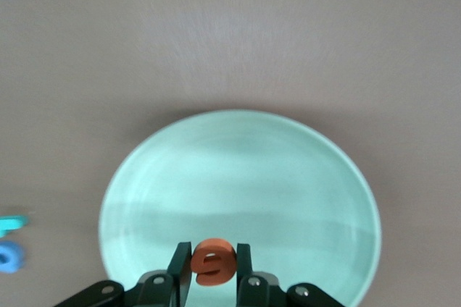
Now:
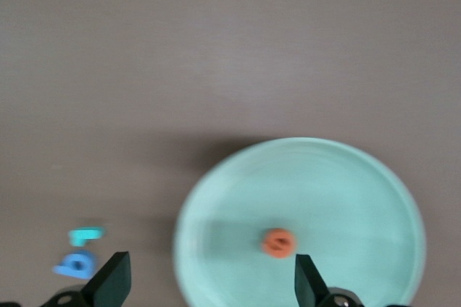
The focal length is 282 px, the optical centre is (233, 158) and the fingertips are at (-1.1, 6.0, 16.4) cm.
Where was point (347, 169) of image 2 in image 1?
[296, 147]
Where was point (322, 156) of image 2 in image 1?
[267, 132]
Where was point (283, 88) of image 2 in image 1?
[219, 51]
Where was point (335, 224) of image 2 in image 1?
[282, 207]
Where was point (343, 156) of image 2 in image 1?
[289, 131]
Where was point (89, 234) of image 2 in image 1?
[8, 223]
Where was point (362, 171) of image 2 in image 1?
[312, 149]
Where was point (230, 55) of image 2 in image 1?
[154, 11]
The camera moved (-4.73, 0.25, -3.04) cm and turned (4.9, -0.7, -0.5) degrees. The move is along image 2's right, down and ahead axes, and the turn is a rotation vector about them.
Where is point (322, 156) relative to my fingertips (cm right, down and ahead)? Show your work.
In image 1: (267, 132)
Lens distortion: small
Corrected for the turn = (267, 132) rotated by (-4.9, 0.7, 0.5) degrees = (270, 156)
Shift in x = 270 - 322 = -52 px
Pixels from centre = 270 - 233 = 37 px
Depth = (focal length × move right - pixels from centre × move ahead) / shift = (282 × (-4.73) - 37 × (-3.04)) / (-52) = (-1333.86 - (-112.48)) / (-52) = -1221.38 / (-52) = 23.5 cm
Right of the camera = (x - centre x) × depth / focal length = (322 - 233) × 23.5 / 282 = 7.4 cm
Down from the camera = (y - centre y) × depth / focal length = (156 - 158) × 23.5 / 282 = -0.2 cm
Offset = (right, down, depth) - fingertips = (7.4, -0.2, 23.5) - (-1.1, 6.0, 16.4) = (8.5, -6.2, 7.1) cm
If I closed now, would that point be between the fingertips? no
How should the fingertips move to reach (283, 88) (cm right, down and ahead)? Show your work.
In image 1: (219, 51)
Lens distortion: small
Corrected for the turn = (219, 51) rotated by (-4.9, 0.7, 0.5) degrees = (224, 78)
Shift in x = 224 - 283 = -59 px
Pixels from centre = 224 - 233 = -9 px
Depth = (focal length × move right - pixels from centre × move ahead) / shift = (282 × (-4.73) - (-9) × (-3.04)) / (-59) = (-1333.86 - 27.36) / (-59) = -1361.22 / (-59) = 23.1 cm
Right of the camera = (x - centre x) × depth / focal length = (283 - 233) × 23.1 / 282 = 4.1 cm
Down from the camera = (y - centre y) × depth / focal length = (88 - 158) × 23.1 / 282 = -5.7 cm
Offset = (right, down, depth) - fingertips = (4.1, -5.7, 23.1) - (-1.1, 6.0, 16.4) = (5.2, -11.7, 6.7) cm
If I closed now, would that point be between the fingertips? no
